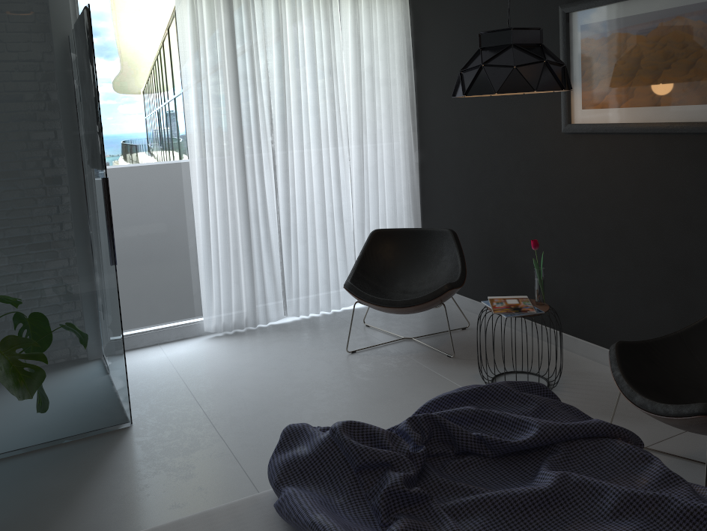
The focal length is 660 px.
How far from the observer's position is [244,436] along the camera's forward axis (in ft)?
10.8

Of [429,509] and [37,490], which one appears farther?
[37,490]

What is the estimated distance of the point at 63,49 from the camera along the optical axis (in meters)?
3.00

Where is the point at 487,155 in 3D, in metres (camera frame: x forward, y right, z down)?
(4.51, 0.93, -0.76)

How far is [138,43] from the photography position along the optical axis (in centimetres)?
430

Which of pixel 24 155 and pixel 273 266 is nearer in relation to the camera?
pixel 24 155

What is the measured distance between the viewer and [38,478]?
303cm

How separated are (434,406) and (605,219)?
206 cm

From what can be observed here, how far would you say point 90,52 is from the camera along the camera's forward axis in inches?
120

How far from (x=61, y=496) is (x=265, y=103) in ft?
9.26

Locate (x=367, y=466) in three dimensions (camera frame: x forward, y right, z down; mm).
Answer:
(1792, 36, 522)

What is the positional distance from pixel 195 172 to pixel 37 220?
1530 mm

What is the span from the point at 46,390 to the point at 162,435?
59 cm

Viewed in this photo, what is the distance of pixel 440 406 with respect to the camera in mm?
2131

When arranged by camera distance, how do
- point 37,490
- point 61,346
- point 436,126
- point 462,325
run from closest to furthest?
1. point 37,490
2. point 61,346
3. point 462,325
4. point 436,126

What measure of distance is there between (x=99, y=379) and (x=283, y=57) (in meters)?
2.49

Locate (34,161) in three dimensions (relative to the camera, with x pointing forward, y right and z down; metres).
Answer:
(3.04, -1.48, -0.48)

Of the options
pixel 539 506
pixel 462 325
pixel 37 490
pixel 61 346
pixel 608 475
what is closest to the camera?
pixel 539 506

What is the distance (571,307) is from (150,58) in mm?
3166

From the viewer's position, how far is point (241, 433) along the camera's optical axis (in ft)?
10.9

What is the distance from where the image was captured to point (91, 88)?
3089mm

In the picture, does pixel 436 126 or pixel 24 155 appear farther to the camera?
pixel 436 126

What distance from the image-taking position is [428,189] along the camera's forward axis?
17.2 ft
